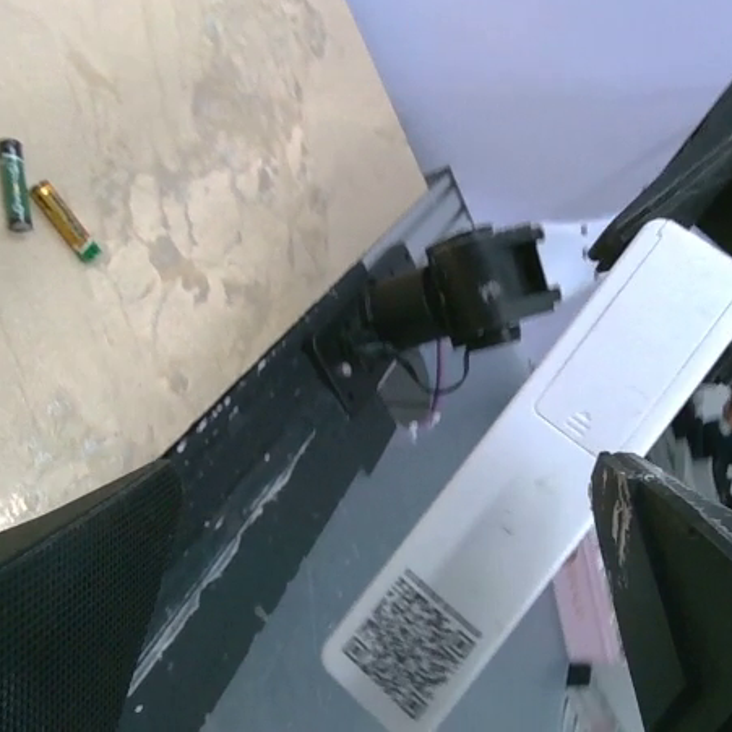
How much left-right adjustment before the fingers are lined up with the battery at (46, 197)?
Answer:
From here, 17.9 cm to the left.
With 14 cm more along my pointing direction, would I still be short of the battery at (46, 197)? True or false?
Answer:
True
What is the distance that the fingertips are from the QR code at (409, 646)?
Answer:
The gap is 5.8 cm.
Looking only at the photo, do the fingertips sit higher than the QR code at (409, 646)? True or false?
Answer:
True.
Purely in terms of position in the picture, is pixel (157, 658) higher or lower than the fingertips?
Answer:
In the picture, pixel (157, 658) appears lower than the fingertips.
